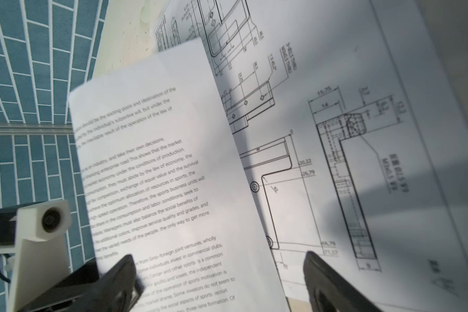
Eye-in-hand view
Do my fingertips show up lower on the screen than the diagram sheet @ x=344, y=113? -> Yes.
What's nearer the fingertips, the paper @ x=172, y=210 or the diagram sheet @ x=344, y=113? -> The paper.
